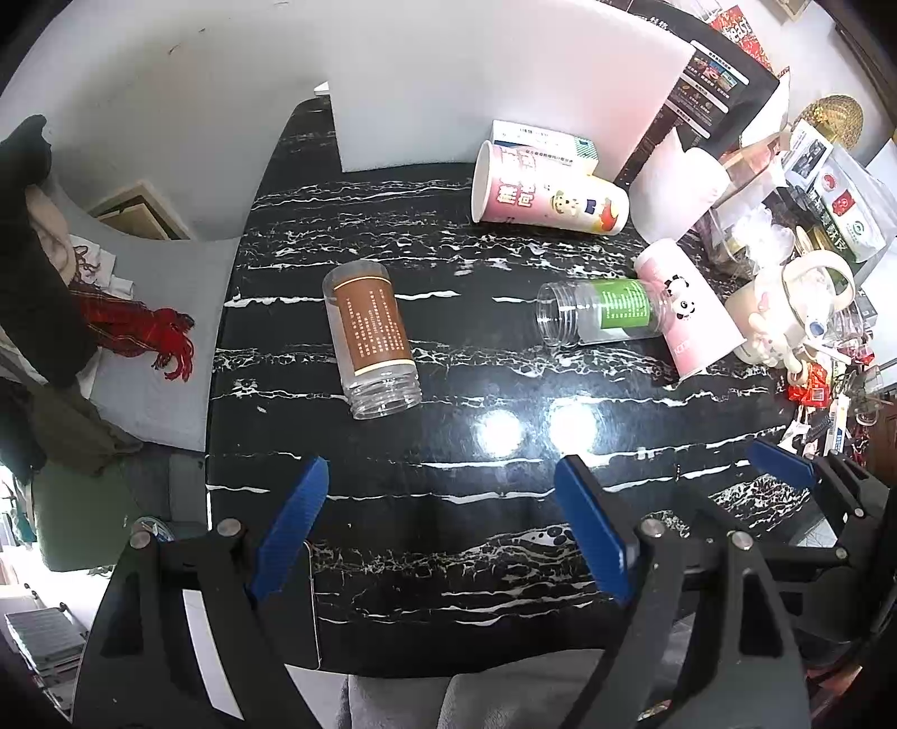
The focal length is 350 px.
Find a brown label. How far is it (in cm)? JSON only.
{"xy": [365, 299], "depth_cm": 26.0}
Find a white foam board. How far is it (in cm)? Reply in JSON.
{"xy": [421, 77], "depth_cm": 25.7}
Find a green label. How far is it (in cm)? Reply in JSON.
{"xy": [624, 299], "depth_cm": 27.2}
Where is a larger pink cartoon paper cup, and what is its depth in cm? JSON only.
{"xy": [518, 183], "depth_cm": 28.7}
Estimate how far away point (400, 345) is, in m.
0.259
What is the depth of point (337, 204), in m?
0.357
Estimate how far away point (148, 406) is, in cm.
53.6
